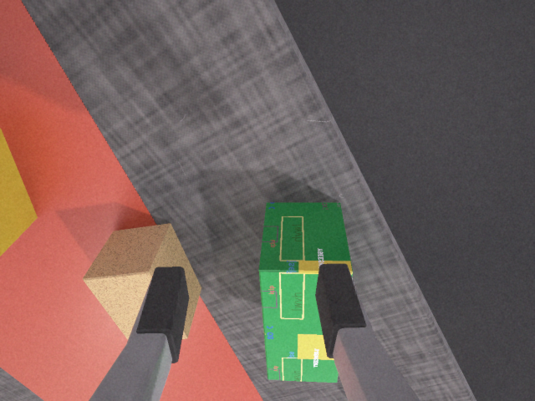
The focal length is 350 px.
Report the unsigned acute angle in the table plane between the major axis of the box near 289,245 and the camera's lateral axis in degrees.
About 88 deg

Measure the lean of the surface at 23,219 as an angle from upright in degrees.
About 0 deg

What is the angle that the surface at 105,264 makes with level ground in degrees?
About 90 deg

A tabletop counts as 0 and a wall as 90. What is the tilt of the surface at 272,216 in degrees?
About 90 deg

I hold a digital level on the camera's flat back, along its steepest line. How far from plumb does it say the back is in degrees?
About 54 deg

